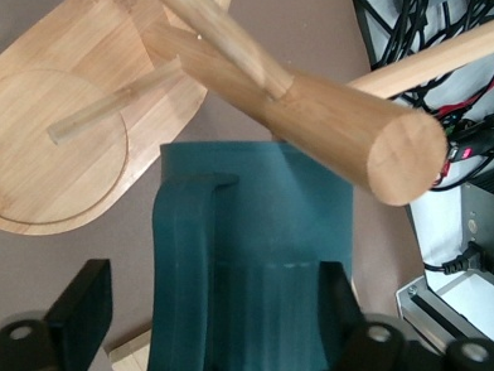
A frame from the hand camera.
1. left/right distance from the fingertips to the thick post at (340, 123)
right: 36 mm
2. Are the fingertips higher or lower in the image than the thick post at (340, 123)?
lower
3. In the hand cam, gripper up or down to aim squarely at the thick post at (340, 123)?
up
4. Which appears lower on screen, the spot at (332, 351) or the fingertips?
the spot at (332, 351)
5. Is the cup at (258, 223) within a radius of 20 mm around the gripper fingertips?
no
